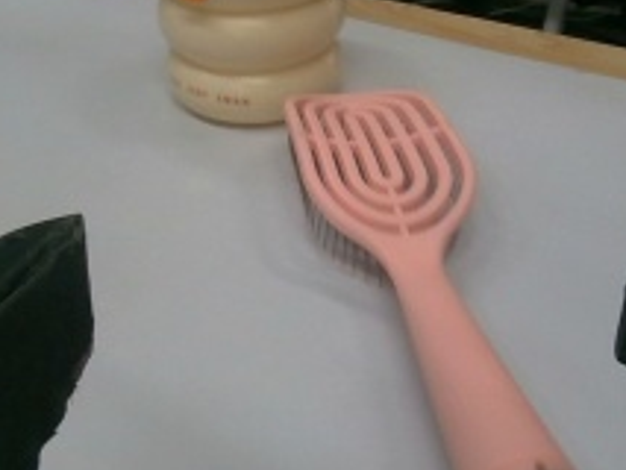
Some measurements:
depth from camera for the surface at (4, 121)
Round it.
36 centimetres
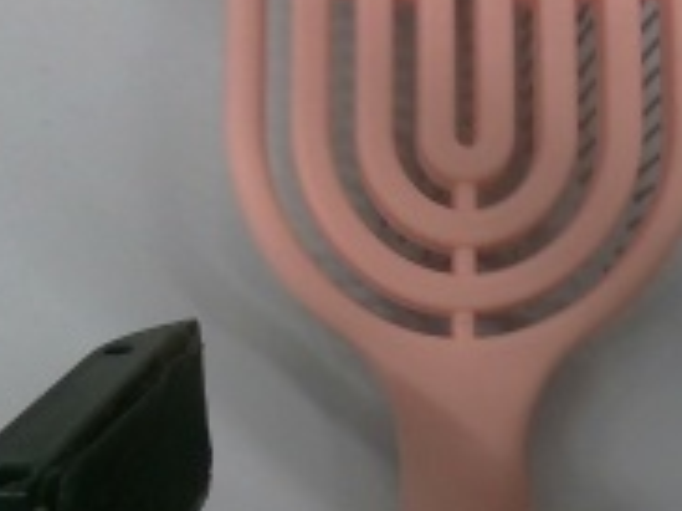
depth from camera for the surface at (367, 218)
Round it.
13 centimetres
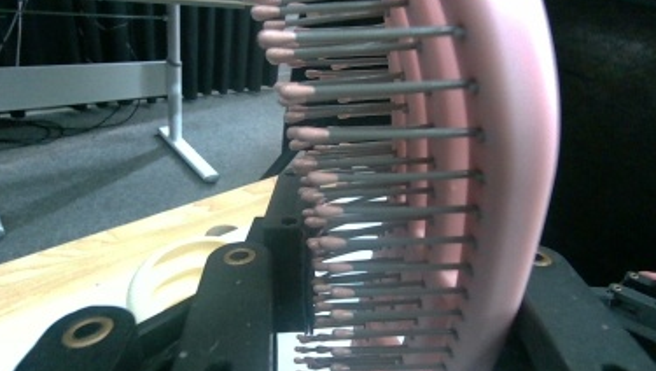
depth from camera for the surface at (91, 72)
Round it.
144 centimetres
